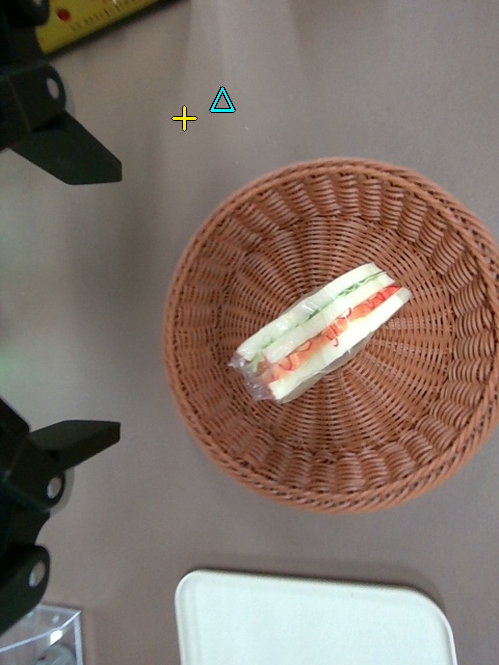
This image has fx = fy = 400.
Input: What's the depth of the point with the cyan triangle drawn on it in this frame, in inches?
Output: 17.0 inches, roughly.
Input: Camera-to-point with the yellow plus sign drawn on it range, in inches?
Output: It's roughly 17.6 inches from the lens.
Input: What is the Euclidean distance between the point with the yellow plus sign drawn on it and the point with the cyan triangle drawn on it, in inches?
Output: Approximately 1.9 inches.
